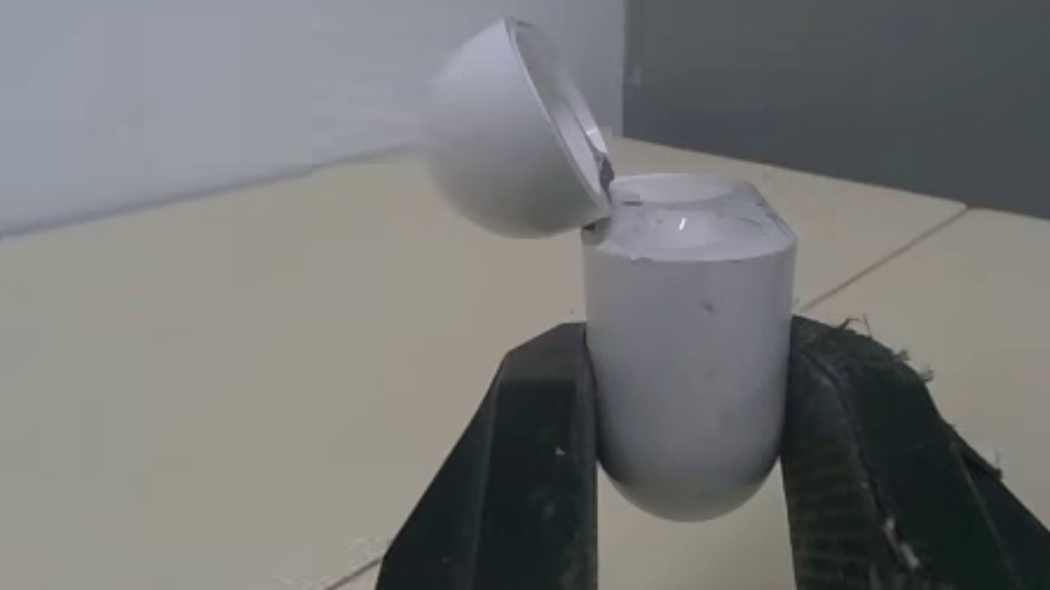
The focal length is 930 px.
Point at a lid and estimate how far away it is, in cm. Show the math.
Position in the image: (516, 125)
Opposite edges: (458, 49), (560, 234)
Size in pixels = sqrt((560 - 458)^2 + (234 - 49)^2) = 211 px
Real size ≈ 2.0 cm
Distance from the camera = focal length * real size / size in pixels = 930 * 2.0 / 211 = 8.8 cm
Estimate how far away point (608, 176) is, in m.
0.091
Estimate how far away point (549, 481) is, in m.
0.068
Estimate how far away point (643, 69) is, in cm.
91.4
